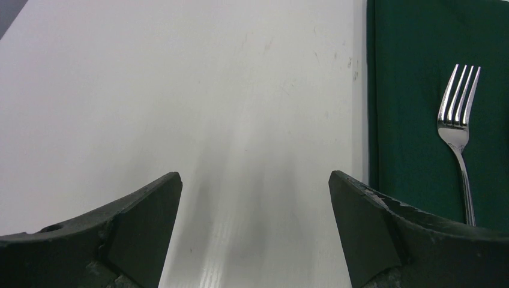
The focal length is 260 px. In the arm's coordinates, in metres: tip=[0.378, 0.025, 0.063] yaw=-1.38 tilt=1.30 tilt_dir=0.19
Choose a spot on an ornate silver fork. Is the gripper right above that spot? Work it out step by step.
Ornate silver fork: at (451, 122)
Going straight down, the gripper lands at: (254, 196)
Offset right in the picture ≈ 0.163 m
Offset up in the picture ≈ 0.059 m
Picture right, in the arm's axes = (cos(yaw), sin(yaw)) = (cos(-1.38), sin(-1.38)) = (0.190, -0.982)
Picture up, in the arm's axes = (-sin(yaw), cos(yaw)) = (0.982, 0.190)
Move = offset right · picture right + offset up · picture up = 0.163 · (0.190, -0.982) + 0.059 · (0.982, 0.190) = (0.089, -0.149) m
New position = tip + move = (0.378, 0.025) + (0.089, -0.149) = (0.467, -0.124) m
Distance to move = √(0.089² + (-0.149)²) = 0.174 m
Lined up (within 0.02 m)? 0.174 ≥ 0.02, so no
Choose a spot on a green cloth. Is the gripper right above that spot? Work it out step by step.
Green cloth: at (430, 34)
Going straight down, the gripper lands at: (254, 196)
Offset right in the picture ≈ 0.171 m
Offset up in the picture ≈ 0.155 m
Picture right, in the arm's axes = (cos(yaw), sin(yaw)) = (cos(-1.38), sin(-1.38)) = (0.190, -0.982)
Picture up, in the arm's axes = (-sin(yaw), cos(yaw)) = (0.982, 0.190)
Move = offset right · picture right + offset up · picture up = 0.171 · (0.190, -0.982) + 0.155 · (0.982, 0.190) = (0.185, -0.138) m
New position = tip + move = (0.378, 0.025) + (0.185, -0.138) = (0.563, -0.113) m
Distance to move = √(0.185² + (-0.138)²) = 0.231 m
Lined up (within 0.02 m)? 0.231 ≥ 0.02, so no
